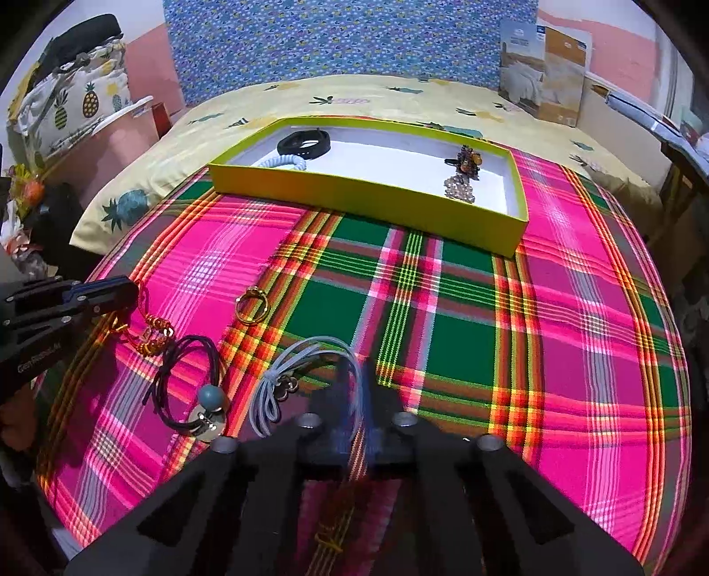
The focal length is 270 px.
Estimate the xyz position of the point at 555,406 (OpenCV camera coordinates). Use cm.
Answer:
(10.8, 5.9, 10.8)

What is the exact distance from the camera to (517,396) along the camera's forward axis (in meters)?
0.115

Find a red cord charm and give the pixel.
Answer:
(330, 539)

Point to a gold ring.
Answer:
[253, 304]

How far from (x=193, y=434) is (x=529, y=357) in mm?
179

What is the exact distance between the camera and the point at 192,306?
0.153 m

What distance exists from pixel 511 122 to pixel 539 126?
21.4 cm

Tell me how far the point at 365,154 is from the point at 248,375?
25.2cm

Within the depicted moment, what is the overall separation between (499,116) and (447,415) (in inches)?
41.97

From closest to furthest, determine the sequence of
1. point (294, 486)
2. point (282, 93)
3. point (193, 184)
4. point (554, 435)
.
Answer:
point (294, 486), point (554, 435), point (193, 184), point (282, 93)

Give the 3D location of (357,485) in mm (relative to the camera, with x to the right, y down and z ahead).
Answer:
(2, 79, 95)

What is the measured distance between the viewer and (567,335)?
0.437ft

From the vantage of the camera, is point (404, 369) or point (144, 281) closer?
point (404, 369)

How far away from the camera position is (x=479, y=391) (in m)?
0.119

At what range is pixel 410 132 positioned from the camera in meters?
0.263

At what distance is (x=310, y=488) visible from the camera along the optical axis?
0.094m

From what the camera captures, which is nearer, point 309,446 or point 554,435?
point 309,446

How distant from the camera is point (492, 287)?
15.7 centimetres

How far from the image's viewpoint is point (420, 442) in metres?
0.069

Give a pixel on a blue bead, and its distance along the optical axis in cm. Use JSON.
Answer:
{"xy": [212, 398], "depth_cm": 10.6}
